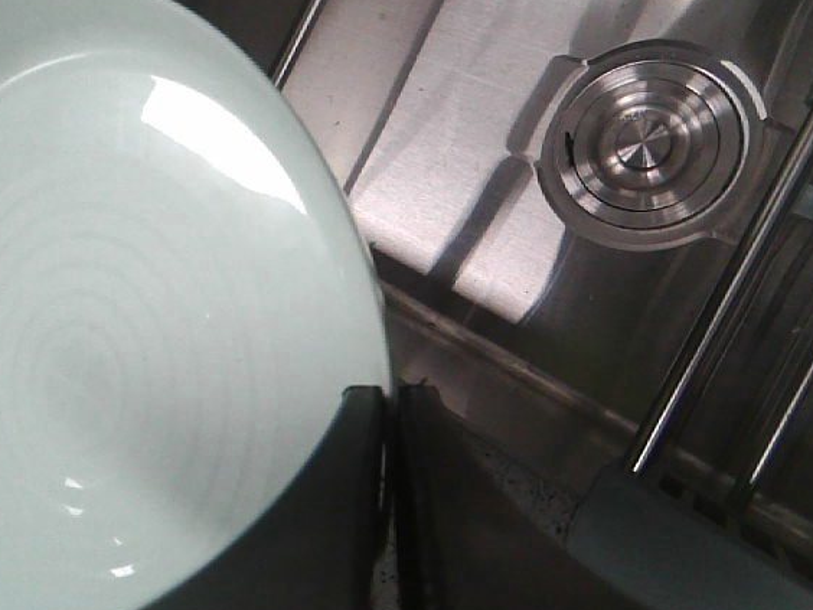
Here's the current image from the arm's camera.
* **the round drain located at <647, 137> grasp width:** 11.8 centimetres
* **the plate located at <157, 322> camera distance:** 17.0 centimetres
